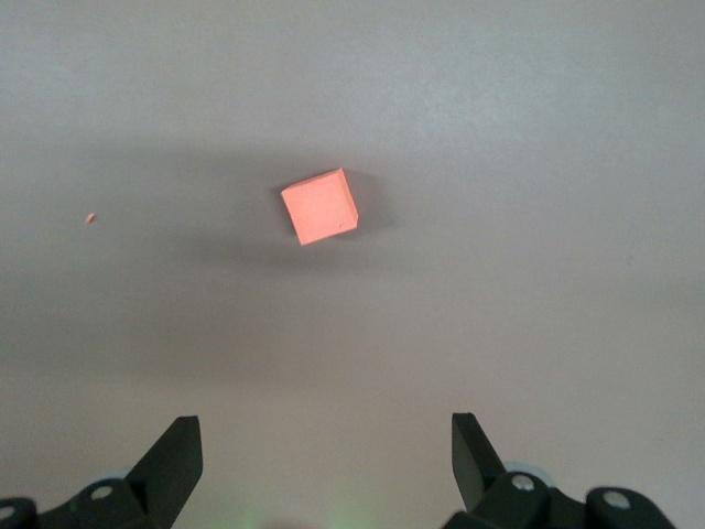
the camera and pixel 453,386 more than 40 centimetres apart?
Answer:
Yep
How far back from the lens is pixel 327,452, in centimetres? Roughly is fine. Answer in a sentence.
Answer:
Pixel 327,452 lies at roughly 61 centimetres from the camera.
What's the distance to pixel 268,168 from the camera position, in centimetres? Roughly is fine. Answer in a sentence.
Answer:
The distance from the camera to pixel 268,168 is 49 centimetres.
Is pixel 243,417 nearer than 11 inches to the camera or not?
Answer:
Nope
